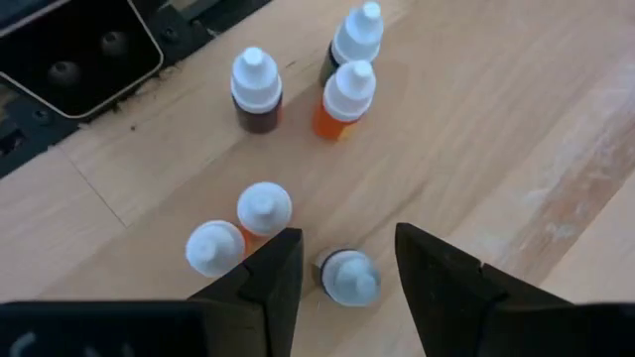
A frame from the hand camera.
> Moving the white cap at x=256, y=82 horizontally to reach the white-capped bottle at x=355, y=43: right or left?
right
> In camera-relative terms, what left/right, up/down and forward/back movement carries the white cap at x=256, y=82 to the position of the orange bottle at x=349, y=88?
right by 3 cm, down by 0 cm, forward by 0 cm
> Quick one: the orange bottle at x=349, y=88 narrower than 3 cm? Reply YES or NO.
YES
